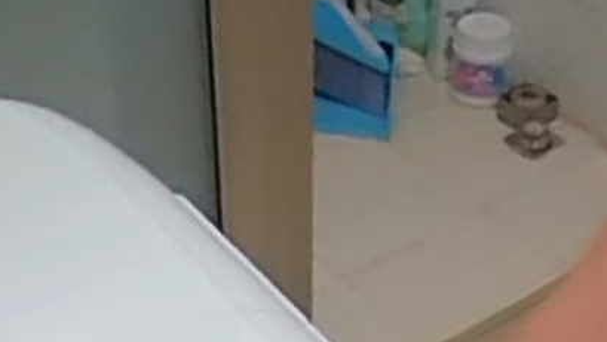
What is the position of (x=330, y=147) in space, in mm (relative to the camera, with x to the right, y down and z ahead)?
(45, -39, 1999)

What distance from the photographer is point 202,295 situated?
0.630 m

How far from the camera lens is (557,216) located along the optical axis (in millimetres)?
1946

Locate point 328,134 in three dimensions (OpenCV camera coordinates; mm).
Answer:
(43, -63, 2046)

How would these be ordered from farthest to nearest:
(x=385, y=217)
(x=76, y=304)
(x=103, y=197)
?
(x=385, y=217) > (x=103, y=197) > (x=76, y=304)

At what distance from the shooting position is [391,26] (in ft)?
7.052

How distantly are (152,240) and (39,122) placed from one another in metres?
0.143

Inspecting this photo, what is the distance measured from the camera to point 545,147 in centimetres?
203.8

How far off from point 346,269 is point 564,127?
1.670 ft

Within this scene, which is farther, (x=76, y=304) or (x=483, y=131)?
(x=483, y=131)

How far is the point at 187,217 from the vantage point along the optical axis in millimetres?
673

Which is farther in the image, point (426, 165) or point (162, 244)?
point (426, 165)

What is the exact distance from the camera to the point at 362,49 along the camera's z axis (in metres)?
2.113

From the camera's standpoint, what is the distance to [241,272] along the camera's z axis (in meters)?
0.643

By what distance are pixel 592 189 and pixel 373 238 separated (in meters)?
0.379

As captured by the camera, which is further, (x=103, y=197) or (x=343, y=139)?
(x=343, y=139)

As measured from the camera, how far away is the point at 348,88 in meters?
2.077

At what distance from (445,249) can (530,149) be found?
0.298 meters

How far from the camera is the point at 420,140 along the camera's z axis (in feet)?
6.790

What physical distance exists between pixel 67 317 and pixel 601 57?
158.7 cm

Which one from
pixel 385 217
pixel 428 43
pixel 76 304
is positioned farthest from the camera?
pixel 428 43

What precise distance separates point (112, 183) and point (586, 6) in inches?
59.91

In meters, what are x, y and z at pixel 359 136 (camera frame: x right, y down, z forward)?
(0.098, -0.061, 2.072)
